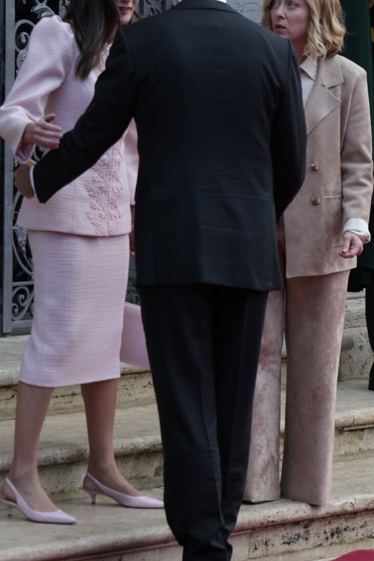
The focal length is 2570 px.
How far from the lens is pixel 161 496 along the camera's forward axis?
8.28 m

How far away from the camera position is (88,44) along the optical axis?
7.18 metres

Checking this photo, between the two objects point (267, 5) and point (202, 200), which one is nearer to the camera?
point (202, 200)

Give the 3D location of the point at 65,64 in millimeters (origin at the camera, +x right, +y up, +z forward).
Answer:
(-341, 604, 7185)

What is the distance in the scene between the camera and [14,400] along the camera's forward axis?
9.13m

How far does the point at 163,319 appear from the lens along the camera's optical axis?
21.3 feet

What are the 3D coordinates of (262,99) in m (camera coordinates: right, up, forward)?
(0.19, 0.45, 6.38)

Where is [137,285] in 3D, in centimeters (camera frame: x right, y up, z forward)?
(-13, -1, 661)

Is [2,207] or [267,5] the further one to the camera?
[2,207]

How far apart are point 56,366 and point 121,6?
103cm

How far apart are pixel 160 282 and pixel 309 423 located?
1768mm

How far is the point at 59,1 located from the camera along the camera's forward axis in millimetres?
11160

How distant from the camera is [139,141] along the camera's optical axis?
649 cm

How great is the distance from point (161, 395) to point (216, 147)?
0.69 m

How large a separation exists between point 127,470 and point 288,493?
566 millimetres

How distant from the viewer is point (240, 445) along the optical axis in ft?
22.1

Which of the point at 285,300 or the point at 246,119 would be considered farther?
the point at 285,300

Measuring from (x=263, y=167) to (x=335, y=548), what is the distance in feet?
7.29

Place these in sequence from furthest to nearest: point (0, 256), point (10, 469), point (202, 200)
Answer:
point (0, 256), point (10, 469), point (202, 200)

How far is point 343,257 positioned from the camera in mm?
7827

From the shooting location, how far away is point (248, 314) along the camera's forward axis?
660cm

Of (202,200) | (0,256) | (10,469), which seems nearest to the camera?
(202,200)

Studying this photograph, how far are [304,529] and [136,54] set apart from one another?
242 cm
